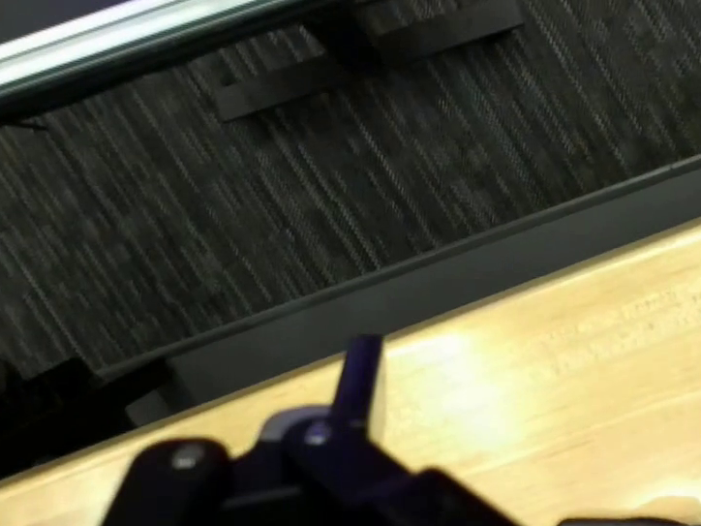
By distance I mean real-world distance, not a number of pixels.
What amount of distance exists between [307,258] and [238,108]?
300mm

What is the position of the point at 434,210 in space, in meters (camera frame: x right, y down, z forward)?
(0.157, -0.098, 1.318)

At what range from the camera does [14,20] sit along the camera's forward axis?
20.80 inches

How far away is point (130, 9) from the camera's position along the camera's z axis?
495mm

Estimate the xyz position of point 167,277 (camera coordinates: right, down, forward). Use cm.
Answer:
(-34.4, 2.9, 142.6)

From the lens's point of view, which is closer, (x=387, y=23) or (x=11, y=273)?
(x=387, y=23)

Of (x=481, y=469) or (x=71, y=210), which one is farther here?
(x=71, y=210)

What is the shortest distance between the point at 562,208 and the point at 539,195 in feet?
0.160

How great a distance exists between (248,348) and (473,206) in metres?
0.509

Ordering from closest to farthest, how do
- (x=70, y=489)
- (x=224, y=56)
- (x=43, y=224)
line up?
(x=70, y=489), (x=224, y=56), (x=43, y=224)

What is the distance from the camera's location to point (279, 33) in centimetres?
135.9

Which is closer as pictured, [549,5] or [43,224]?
[549,5]

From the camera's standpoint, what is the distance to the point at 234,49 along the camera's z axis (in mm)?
1377

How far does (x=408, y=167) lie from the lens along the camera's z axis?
4.337ft

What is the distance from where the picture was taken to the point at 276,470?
0.369 ft

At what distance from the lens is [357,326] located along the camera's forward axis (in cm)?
135.7

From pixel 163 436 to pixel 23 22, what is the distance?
300 millimetres

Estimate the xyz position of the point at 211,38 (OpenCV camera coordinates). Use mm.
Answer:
(-95, -157, 521)

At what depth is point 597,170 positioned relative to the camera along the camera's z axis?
1257mm

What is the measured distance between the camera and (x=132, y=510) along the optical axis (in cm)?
9.8

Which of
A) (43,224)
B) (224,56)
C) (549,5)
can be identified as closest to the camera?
(549,5)

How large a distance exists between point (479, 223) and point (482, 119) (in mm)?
189

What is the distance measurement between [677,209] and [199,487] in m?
1.277
